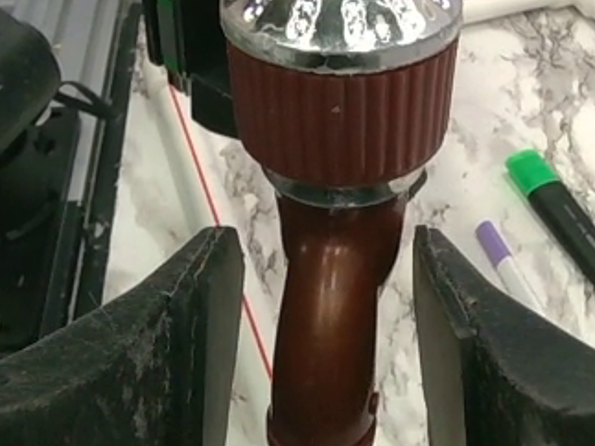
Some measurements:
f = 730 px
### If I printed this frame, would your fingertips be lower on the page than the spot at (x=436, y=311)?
no

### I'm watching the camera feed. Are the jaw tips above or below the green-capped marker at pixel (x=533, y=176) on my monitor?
below

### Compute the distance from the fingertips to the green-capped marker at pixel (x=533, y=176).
14.2 in

